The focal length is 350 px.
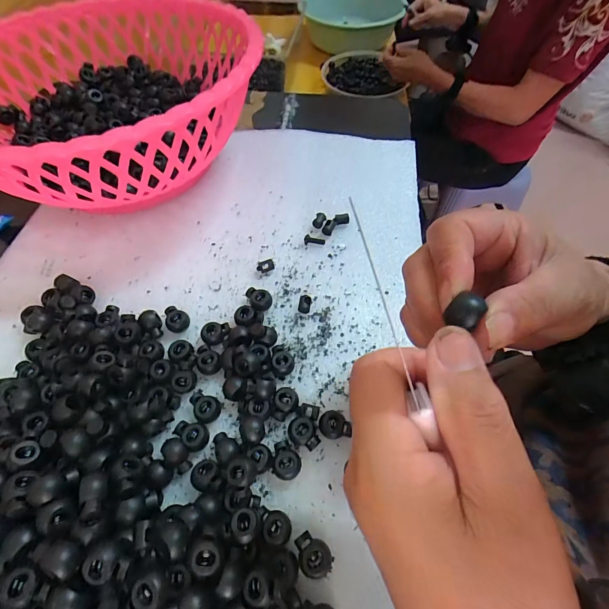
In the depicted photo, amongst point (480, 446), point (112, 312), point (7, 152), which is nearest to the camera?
point (480, 446)

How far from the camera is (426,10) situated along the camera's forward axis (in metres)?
0.916

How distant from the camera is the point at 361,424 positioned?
0.124 meters

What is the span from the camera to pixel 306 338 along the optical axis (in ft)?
0.903

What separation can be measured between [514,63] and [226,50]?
26.28 inches

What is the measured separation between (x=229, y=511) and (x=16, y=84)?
0.481 metres

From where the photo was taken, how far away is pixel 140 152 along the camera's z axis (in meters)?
0.258

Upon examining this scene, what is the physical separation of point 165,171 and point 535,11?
2.544 feet

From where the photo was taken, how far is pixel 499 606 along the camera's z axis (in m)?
0.097

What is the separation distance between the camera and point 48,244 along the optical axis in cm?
32.9

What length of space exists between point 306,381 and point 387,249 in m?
0.142

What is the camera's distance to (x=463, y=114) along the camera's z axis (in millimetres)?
795

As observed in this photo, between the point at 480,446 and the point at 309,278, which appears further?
the point at 309,278

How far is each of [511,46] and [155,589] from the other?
971mm

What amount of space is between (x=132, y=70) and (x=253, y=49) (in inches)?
7.26

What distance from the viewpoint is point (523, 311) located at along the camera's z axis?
0.491 feet

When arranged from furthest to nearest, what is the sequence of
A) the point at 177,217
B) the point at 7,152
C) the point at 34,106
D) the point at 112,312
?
the point at 34,106 → the point at 177,217 → the point at 112,312 → the point at 7,152

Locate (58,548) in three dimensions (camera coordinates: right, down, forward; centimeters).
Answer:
(-11.8, 11.8, 17.1)

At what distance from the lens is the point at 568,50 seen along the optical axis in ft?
2.081

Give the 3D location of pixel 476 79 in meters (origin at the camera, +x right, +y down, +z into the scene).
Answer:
(0.366, -0.478, 0.754)

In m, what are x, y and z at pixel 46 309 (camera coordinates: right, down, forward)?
(-0.197, 0.004, 0.270)

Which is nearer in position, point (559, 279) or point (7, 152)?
point (559, 279)

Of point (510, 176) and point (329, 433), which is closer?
point (329, 433)
